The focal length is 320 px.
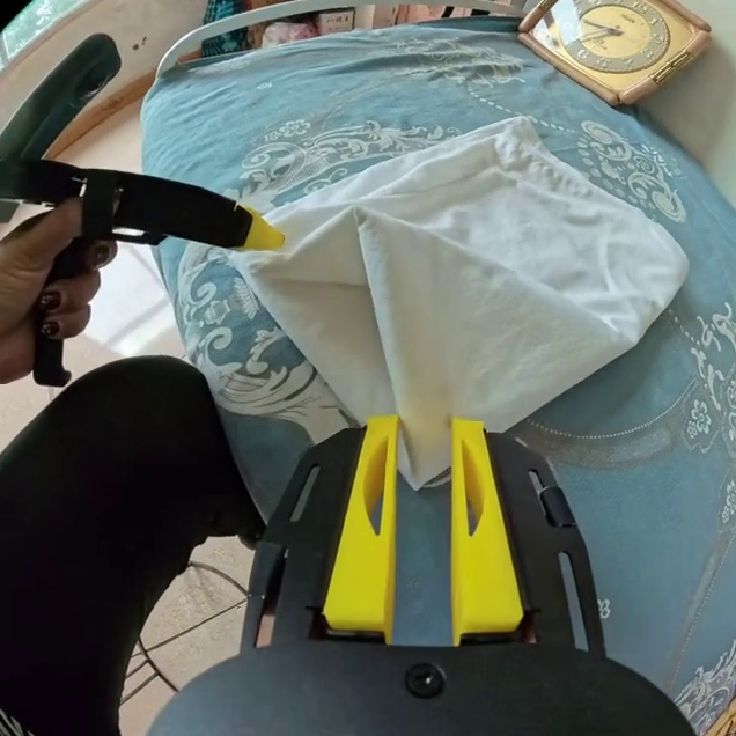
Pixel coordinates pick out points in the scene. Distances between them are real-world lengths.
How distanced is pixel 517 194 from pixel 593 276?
15.0 centimetres

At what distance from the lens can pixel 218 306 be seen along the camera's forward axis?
331 millimetres

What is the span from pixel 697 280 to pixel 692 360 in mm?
196

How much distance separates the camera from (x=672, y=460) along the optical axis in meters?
0.275

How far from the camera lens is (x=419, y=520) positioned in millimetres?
261

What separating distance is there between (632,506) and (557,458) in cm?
12.0

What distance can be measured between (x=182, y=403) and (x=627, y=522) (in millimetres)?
482

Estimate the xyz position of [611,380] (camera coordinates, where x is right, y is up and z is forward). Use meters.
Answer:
(0.287, -0.003, 0.315)

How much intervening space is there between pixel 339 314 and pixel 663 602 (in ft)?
1.677

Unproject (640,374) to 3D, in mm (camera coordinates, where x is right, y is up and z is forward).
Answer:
(341, 7, 317)

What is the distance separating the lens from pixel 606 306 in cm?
32.6

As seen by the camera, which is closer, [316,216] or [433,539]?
[433,539]

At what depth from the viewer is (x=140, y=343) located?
3.707 ft

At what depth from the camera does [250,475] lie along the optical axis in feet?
0.925

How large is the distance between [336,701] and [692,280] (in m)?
0.703

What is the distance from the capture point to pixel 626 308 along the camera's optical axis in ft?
1.056

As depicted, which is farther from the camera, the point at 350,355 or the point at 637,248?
the point at 637,248

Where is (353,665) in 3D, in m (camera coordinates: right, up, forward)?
(-0.005, -0.049, 0.040)

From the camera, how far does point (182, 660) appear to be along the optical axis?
2.424 feet

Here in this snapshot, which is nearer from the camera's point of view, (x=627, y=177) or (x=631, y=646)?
(x=631, y=646)

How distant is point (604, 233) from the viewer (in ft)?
1.225
